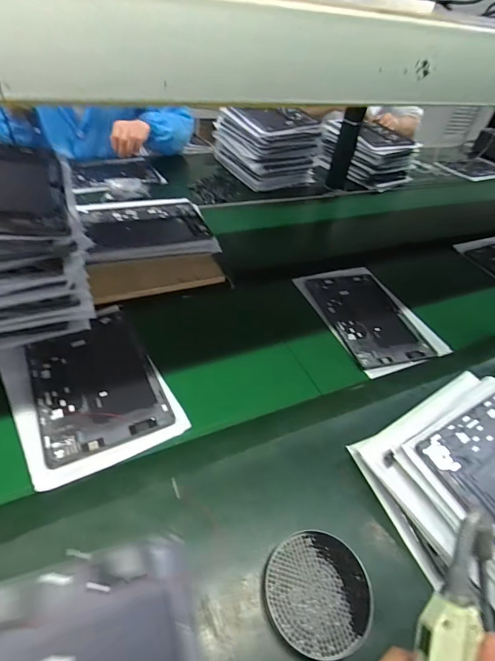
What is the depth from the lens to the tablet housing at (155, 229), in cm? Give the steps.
Edges: (83, 228), (206, 223)
Actual span parallel to the image plane ~ 26.7 cm
Span in pixels = sqrt((206 - 83)**2 + (228 - 223)**2) = 123 px
Focal length ~ 380 px
Depth = focal length * actual span / span in pixels = 380 * 26.7 / 123 = 82.5 cm
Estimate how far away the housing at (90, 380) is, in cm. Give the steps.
Edges: (37, 416), (153, 368)
Actual span parallel to the image plane ~ 19.2 cm
Span in pixels = sqrt((153 - 37)**2 + (416 - 368)**2) = 126 px
Depth = focal length * actual span / span in pixels = 380 * 19.2 / 126 = 57.9 cm
